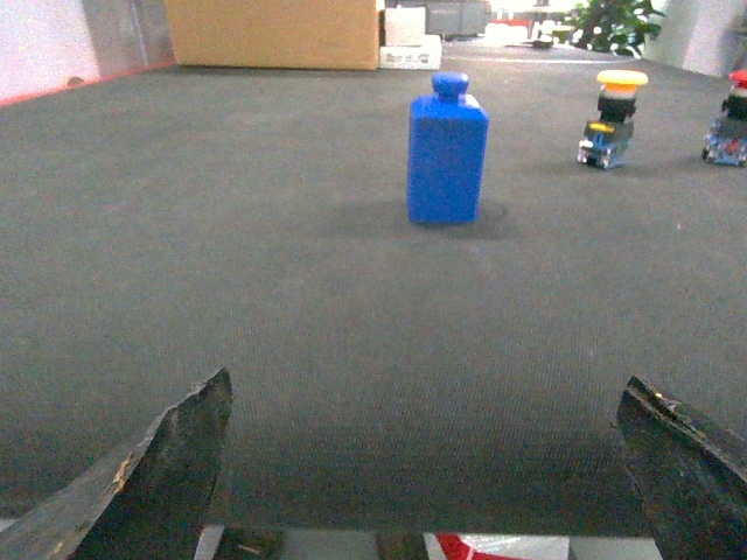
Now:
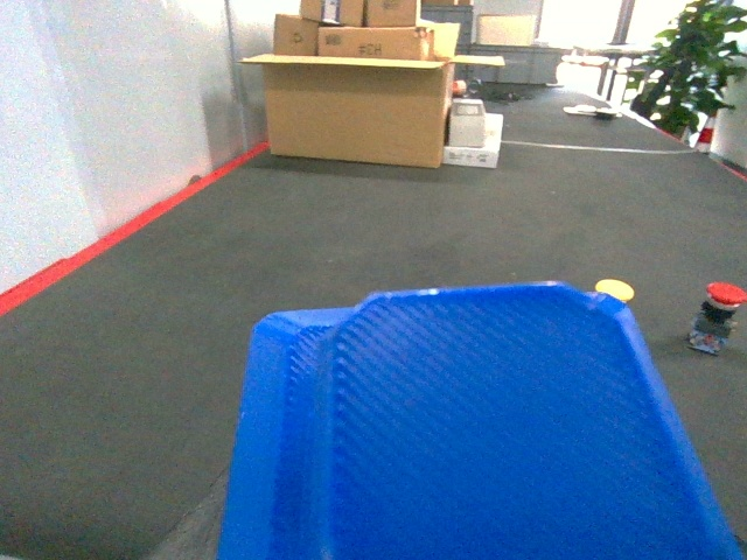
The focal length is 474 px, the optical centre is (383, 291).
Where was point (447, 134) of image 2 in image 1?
[383, 32]
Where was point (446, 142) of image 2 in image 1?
[382, 42]
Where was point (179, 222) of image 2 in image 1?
[47, 105]
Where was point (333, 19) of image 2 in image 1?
out of view
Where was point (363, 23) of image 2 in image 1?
out of view
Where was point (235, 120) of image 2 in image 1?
[127, 22]
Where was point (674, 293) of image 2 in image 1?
[666, 131]
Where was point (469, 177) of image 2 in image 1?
[411, 75]
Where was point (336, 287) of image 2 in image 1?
[256, 139]
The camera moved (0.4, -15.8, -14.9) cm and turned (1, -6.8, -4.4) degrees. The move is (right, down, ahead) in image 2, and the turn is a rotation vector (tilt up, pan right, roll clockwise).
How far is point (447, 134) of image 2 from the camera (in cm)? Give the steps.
In image 1: (383, 32)
Lens distortion: small
Without the rotation = (383, 32) rotated by (-1, 6.8, 4.4) degrees = (459, 43)
Parallax in y = 43 - 134 = -91 px
Pixels from centre = 43 - 291 = -248 px
Depth = (focal length × move down - pixels from centre × move ahead) / parallax = (474 × (-15.8) - (-248) × (-14.9)) / (-91) = (-7489.2 - 3695.2) / (-91) = -11184.4 / (-91) = 122.9 cm
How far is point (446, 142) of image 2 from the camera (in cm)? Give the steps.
In image 1: (382, 42)
Lens distortion: small
Without the rotation = (382, 42) rotated by (-1, 6.8, 4.4) degrees = (457, 53)
Parallax in y = 53 - 142 = -89 px
Pixels from centre = 53 - 291 = -238 px
Depth = (focal length × move down - pixels from centre × move ahead) / parallax = (474 × (-15.8) - (-238) × (-14.9)) / (-89) = (-7489.2 - 3546.2) / (-89) = -11035.4 / (-89) = 124.0 cm
